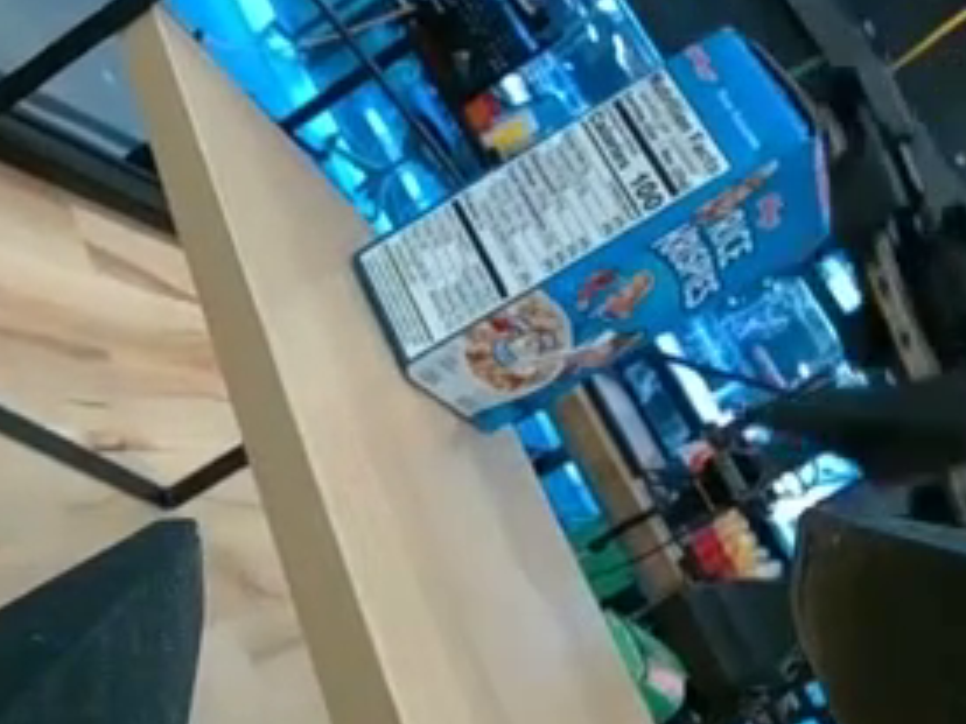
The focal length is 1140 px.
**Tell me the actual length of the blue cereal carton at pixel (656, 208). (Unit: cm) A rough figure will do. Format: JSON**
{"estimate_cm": 11}

